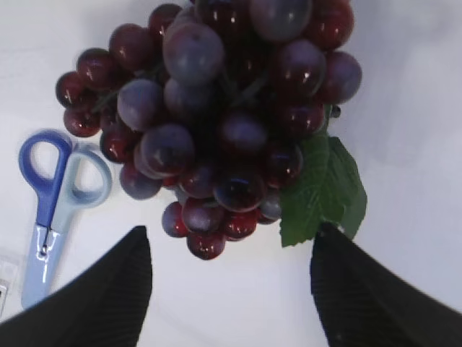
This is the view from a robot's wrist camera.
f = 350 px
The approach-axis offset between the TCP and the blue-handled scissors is 3 inches.
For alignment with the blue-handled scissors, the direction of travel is left.
